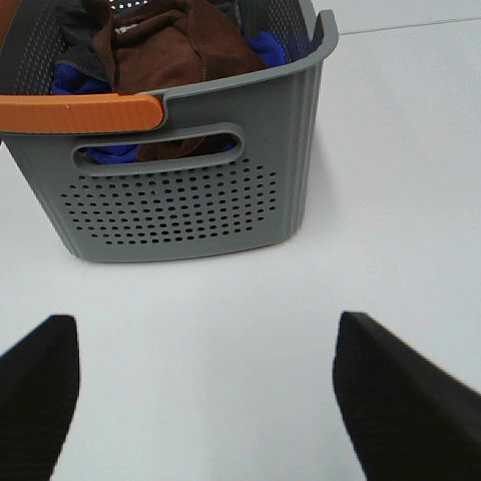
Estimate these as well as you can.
Relative to the orange handle at pixel (48, 105), is the camera's pointing error a rightward one? Return JSON. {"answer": "yes"}
Which vertical line of a 3x3 composition grid lies farther from the orange handle at pixel (48, 105): right or left? Return JSON. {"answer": "right"}
